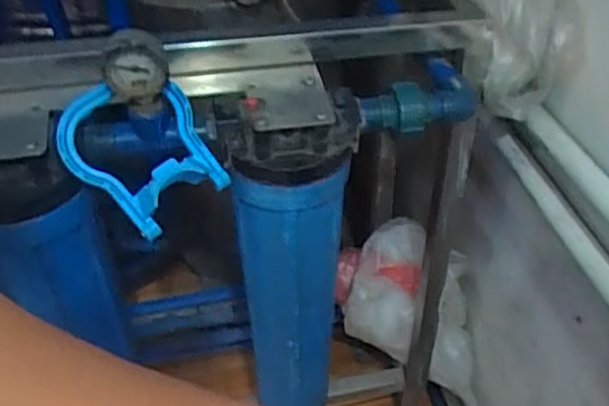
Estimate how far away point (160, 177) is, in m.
0.56
